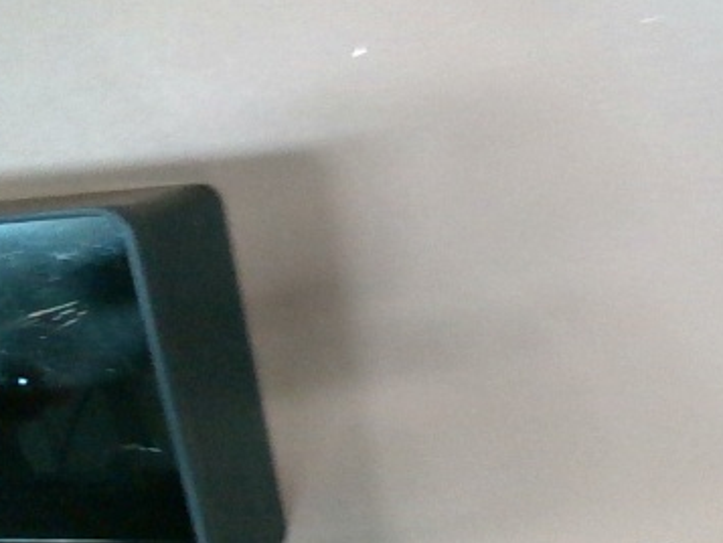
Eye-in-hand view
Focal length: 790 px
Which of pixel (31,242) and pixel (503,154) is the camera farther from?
Pixel (31,242).
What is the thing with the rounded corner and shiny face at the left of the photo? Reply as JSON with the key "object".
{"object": "black box-like item with a glossy, screen-like front"}
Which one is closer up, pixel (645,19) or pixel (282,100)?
Pixel (645,19).
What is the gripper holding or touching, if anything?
Nothing that can be seen
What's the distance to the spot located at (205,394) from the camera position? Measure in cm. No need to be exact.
Around 37 centimetres.
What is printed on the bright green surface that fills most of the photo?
The surface filling most of the photo is pale beige, not bright green, and no print can be seen on it.
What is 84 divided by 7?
12
